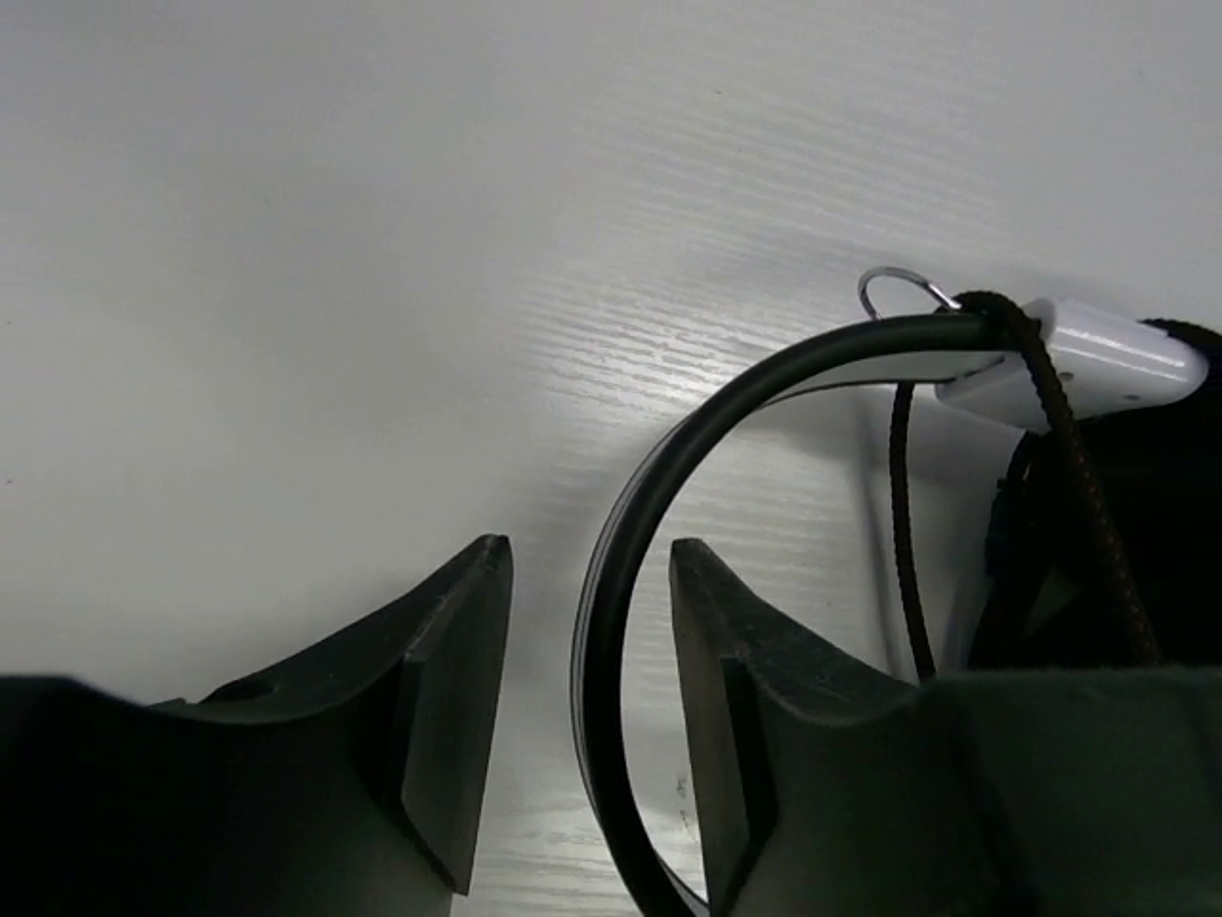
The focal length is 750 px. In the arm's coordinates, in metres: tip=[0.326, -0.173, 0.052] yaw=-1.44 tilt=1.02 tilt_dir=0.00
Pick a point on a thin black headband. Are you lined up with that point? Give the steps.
Thin black headband: pixel (608, 669)
Where the gripper would land if it went straight down: (561, 552)
Error right in the picture ≈ 0.001 m
Error up in the picture ≈ -0.021 m
Picture right, in the arm's axes = (cos(yaw), sin(yaw)) = (cos(-1.44), sin(-1.44)) = (0.130, -0.991)
Picture up, in the arm's axes = (-sin(yaw), cos(yaw)) = (0.991, 0.130)
Move = error right * picture right + error up * picture up = 0.001 * (0.130, -0.991) + (-0.021) * (0.991, 0.130) = (-0.021, -0.004) m
Target = tip + move = (0.326, -0.173) + (-0.021, -0.004) = (0.305, -0.177) m
Length of the move = sqrt((-0.021)^2 + (-0.004)^2) = 0.021 m
Lined up (within 0.02 m)? 0.021 >= 0.02, so no
